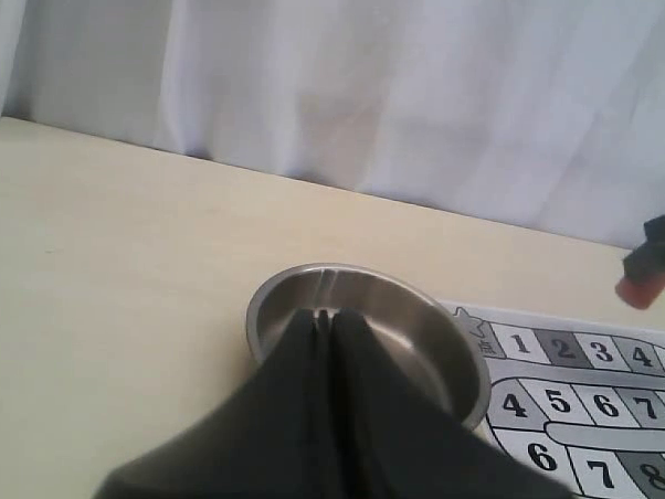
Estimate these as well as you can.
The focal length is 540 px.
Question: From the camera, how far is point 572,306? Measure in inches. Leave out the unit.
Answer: 23.6

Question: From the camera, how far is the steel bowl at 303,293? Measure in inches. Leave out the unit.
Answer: 17.4

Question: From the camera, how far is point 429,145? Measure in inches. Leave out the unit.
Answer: 26.5

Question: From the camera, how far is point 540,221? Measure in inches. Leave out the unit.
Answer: 29.5

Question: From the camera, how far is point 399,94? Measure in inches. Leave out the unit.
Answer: 24.8

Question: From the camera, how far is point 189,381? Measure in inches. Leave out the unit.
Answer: 14.7

